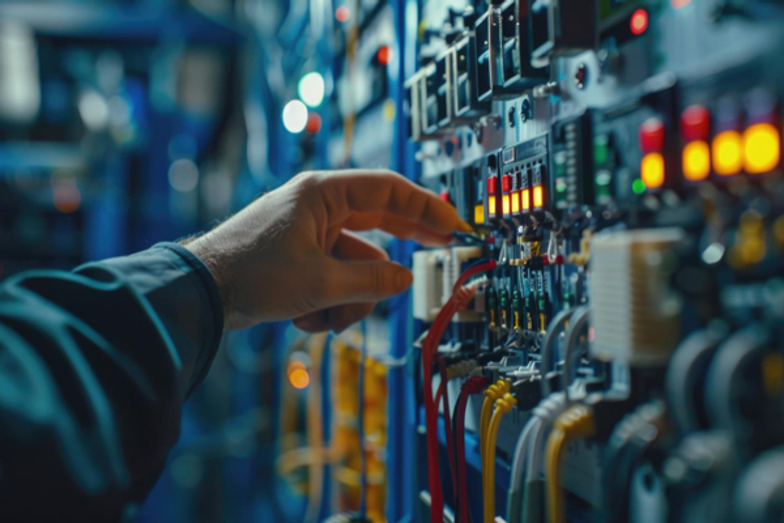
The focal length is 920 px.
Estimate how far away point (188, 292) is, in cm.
66.4
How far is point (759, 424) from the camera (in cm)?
47.7
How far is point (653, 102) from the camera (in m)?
0.52
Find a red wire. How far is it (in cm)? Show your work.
Pixel: (448, 422)
Opposite edges: (442, 357), (456, 505)
Size in the image = √((456 - 442)² + (505 - 357)²) = 149 px
True size ≈ 12.0 cm
Distance from the camera = focal length × true size / size in the image = 920 × 12.0 / 149 = 74.1 cm
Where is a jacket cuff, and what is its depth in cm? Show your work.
Pixel: (177, 302)
Opposite edges: (143, 251), (213, 358)
Size in the image = √((213 - 143)² + (358 - 251)²) = 128 px
True size ≈ 9.2 cm
Distance from the camera = focal length × true size / size in the image = 920 × 9.2 / 128 = 66.1 cm
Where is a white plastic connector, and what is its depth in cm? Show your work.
Pixel: (634, 297)
Opposite edges: (634, 230), (634, 365)
Size in the image = 365 - 230 = 135 px
True size ≈ 7.4 cm
Distance from the camera = focal length × true size / size in the image = 920 × 7.4 / 135 = 50.4 cm
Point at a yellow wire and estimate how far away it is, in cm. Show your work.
Pixel: (488, 411)
Opposite edges: (482, 462), (499, 379)
Size in the image = √((499 - 482)² + (462 - 379)²) = 85 px
True size ≈ 5.9 cm
Distance from the camera = focal length × true size / size in the image = 920 × 5.9 / 85 = 63.9 cm
